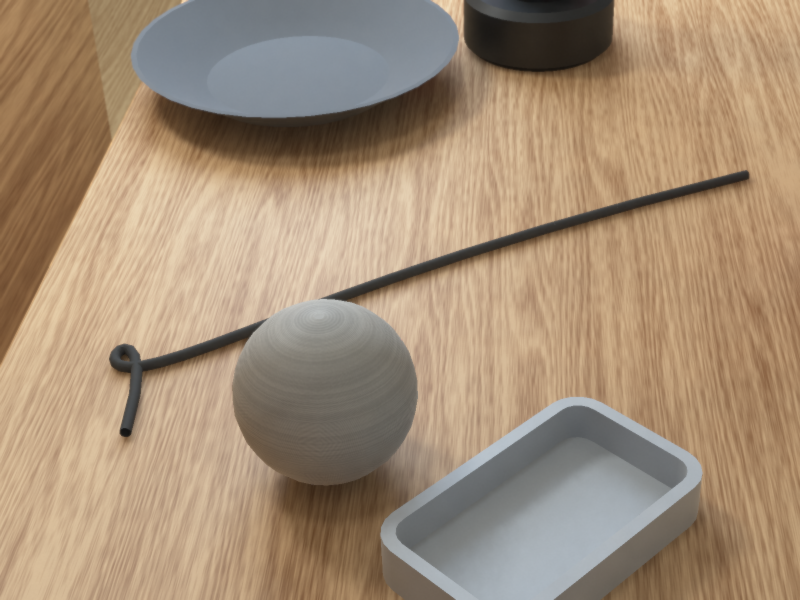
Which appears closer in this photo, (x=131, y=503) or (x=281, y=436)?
(x=281, y=436)

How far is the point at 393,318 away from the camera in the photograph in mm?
607

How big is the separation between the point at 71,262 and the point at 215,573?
21.5 cm

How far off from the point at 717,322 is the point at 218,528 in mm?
228

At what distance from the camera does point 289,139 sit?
29.13 inches

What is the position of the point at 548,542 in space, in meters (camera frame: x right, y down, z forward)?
(0.051, 0.083, 0.491)

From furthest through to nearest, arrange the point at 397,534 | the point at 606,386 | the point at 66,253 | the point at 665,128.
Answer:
1. the point at 665,128
2. the point at 66,253
3. the point at 606,386
4. the point at 397,534

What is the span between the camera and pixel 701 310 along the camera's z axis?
60.4 centimetres

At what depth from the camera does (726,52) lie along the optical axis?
80.6 centimetres

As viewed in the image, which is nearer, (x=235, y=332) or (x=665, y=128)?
(x=235, y=332)

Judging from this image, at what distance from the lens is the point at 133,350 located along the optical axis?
1.925ft

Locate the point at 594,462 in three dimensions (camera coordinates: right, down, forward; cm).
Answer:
(7.1, 6.0, 52.3)

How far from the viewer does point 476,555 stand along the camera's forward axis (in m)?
0.487

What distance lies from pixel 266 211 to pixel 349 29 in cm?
19.2

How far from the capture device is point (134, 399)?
561 mm

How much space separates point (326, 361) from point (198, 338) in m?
0.131

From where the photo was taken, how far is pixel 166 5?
2.917 m
